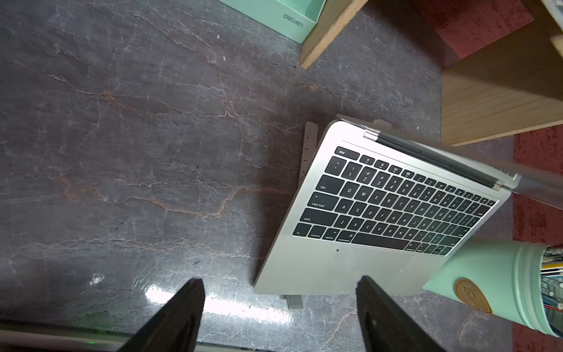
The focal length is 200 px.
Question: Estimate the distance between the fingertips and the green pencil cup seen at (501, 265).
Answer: Right now, the green pencil cup seen at (501, 265) is 341 mm from the gripper tips.

